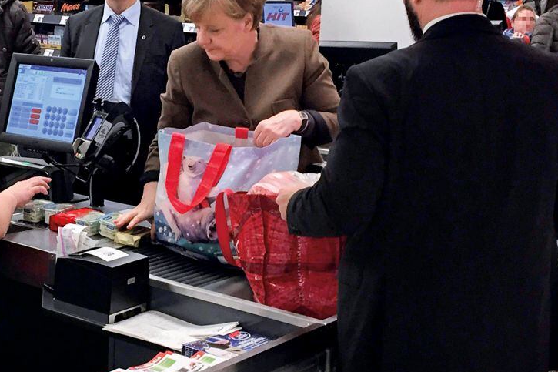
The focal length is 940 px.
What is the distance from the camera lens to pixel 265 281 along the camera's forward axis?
2172 mm

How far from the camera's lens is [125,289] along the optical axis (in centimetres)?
218

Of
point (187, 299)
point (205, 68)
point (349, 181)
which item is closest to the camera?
point (349, 181)

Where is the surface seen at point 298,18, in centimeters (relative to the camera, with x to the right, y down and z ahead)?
(22, -190, 1065)

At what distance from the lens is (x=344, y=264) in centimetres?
186

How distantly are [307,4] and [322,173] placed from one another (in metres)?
9.55

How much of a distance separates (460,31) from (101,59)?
8.25 feet

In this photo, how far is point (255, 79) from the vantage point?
2621mm

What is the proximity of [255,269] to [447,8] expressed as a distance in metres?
0.76

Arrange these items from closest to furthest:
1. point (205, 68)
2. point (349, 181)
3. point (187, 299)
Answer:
1. point (349, 181)
2. point (187, 299)
3. point (205, 68)

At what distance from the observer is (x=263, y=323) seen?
81.7 inches

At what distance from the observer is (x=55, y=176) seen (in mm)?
2946

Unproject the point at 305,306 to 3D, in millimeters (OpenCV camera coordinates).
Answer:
(61, 277, 2169)

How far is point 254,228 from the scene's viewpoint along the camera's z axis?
215cm

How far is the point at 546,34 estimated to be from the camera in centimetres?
619

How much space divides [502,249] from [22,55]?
183 cm

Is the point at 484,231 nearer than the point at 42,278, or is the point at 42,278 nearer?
the point at 484,231

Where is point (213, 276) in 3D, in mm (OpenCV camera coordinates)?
(-169, 234, 2415)

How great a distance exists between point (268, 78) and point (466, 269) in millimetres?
1034

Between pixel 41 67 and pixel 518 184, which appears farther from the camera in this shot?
pixel 41 67

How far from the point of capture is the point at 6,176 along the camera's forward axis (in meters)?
2.93

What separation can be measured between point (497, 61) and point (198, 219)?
0.93 meters

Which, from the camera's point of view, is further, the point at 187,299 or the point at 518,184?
the point at 187,299
